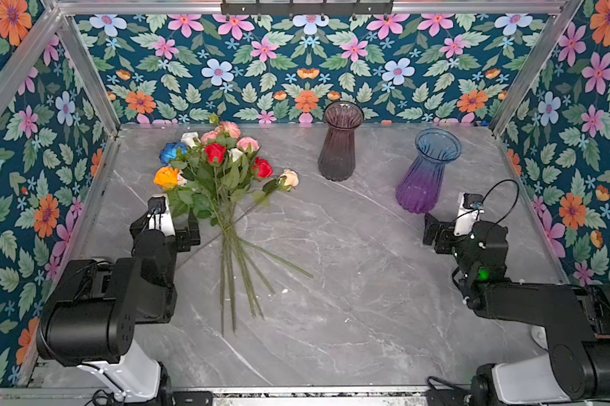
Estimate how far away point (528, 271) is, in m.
0.947
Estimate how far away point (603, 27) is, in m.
0.861
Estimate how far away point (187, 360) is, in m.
0.816
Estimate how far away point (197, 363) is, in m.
0.813
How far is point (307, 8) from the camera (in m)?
0.932
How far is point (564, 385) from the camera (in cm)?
47.0
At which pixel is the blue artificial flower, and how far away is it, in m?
(168, 154), 1.037 m
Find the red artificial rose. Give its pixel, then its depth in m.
(213, 151), 1.044 m
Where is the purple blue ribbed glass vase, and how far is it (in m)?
(419, 190), 0.967 m
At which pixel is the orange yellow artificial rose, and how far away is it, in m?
(167, 177), 1.049 m
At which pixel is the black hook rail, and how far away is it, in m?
(359, 7), 0.919 m
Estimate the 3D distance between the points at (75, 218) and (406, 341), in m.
0.871
